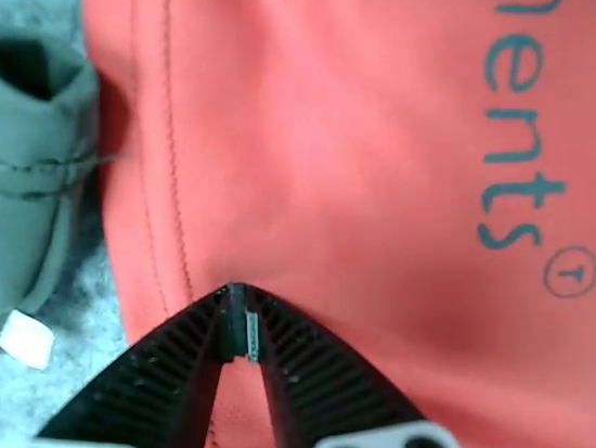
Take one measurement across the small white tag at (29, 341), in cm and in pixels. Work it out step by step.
True size: about 1.3 cm
Opposite edges: (3, 326), (50, 353)
Size in the image = sqrt((50 - 3)^2 + (353 - 326)^2) = 54 px
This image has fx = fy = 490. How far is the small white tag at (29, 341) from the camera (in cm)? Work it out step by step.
Distance from the camera = focal length * true size / size in the image = 490 * 1.3 / 54 = 11.8 cm
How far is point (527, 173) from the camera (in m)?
0.111
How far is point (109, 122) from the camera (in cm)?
10.6
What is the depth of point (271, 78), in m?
0.107
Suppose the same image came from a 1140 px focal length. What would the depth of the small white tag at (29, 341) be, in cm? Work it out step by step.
Distance from the camera = focal length * true size / size in the image = 1140 * 1.3 / 54 = 27.4 cm
